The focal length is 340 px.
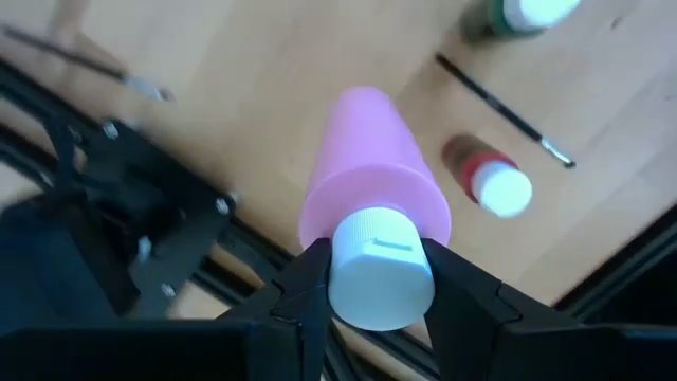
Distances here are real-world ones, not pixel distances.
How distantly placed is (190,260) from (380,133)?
0.793ft

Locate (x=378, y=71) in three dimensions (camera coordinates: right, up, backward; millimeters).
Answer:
(28, 94, -262)

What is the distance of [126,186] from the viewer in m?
0.25

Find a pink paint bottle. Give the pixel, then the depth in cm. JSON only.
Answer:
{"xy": [370, 180], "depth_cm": 10.2}

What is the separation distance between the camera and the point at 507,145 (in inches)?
10.73

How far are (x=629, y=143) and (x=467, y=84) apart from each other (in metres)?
0.14

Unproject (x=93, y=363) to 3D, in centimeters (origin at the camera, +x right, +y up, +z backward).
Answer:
(-2.7, -1.8, -3.6)

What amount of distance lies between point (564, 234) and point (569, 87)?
0.404 feet

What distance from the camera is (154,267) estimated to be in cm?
30.8

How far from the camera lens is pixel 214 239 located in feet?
0.96

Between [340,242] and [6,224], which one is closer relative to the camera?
[340,242]

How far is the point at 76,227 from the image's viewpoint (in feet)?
0.57

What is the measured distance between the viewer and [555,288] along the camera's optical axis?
12.26 inches

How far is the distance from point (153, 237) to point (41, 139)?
6.08 inches

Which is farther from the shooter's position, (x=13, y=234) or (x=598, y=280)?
(x=598, y=280)

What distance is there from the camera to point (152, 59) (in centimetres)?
27.3

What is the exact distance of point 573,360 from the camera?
4.3 centimetres

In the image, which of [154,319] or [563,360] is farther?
[154,319]
